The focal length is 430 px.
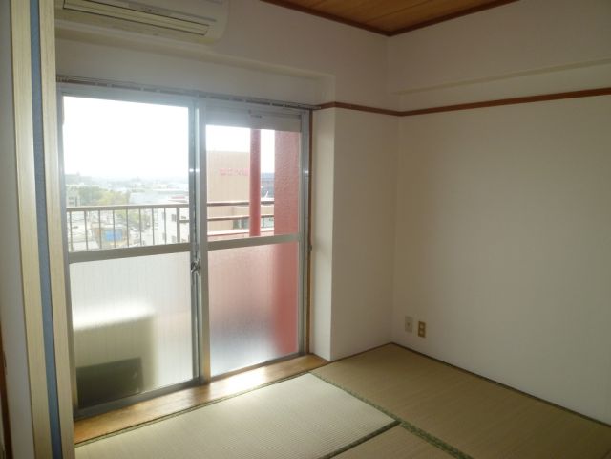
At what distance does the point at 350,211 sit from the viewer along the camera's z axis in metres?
3.48

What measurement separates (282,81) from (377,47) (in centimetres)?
89

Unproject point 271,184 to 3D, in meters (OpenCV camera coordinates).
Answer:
(-0.26, -0.35, 3.37)

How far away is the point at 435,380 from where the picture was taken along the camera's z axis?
3209 millimetres

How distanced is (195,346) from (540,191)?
2.59m

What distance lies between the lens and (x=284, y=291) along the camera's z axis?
11.6ft

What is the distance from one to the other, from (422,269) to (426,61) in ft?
5.42

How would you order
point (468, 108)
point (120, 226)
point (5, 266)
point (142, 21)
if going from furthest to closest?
point (468, 108) → point (120, 226) → point (142, 21) → point (5, 266)

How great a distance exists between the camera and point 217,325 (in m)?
3.17

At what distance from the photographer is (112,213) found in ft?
8.75

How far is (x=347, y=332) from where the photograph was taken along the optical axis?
11.8 feet

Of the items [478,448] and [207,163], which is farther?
[207,163]

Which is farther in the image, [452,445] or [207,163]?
[207,163]

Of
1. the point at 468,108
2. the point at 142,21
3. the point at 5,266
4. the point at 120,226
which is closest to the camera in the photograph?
the point at 5,266

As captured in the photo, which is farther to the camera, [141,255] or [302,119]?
[302,119]

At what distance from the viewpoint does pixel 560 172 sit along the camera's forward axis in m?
2.76

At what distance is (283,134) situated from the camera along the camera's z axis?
3383 millimetres

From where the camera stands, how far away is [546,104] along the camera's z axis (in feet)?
9.18

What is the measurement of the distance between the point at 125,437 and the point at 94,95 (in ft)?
6.46

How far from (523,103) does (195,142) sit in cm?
223

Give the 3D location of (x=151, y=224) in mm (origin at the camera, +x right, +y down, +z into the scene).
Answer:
(-1007, -34, 2824)

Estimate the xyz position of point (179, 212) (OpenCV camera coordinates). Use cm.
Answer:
(-85, -11, 295)

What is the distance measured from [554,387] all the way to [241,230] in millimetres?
2401
